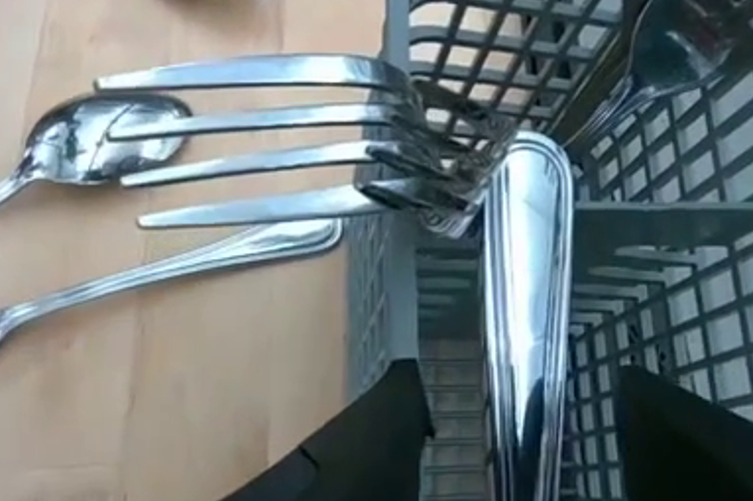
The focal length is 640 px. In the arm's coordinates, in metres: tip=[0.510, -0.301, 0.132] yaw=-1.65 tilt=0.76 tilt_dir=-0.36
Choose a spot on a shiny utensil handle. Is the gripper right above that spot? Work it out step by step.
Shiny utensil handle: pixel (523, 346)
Where the gripper would land: (515, 390)
Offset right in the picture ~ -0.001 m
Offset up in the picture ~ 0.006 m
Picture right, in the arm's axes = (cos(yaw), sin(yaw)) = (cos(-1.65), sin(-1.65)) = (-0.079, -0.997)
Picture up, in the arm's axes = (-sin(yaw), cos(yaw)) = (0.997, -0.079)
Move = offset right * picture right + offset up * picture up = -0.001 * (-0.079, -0.997) + 0.006 * (0.997, -0.079) = (0.006, 0.001) m
Target = tip + move = (0.510, -0.301) + (0.006, 0.001) = (0.516, -0.300) m
Distance to move = sqrt(0.006**2 + 0.001**2) = 0.006 m
Lined up (within 0.02 m)? 0.006 < 0.02, so yes
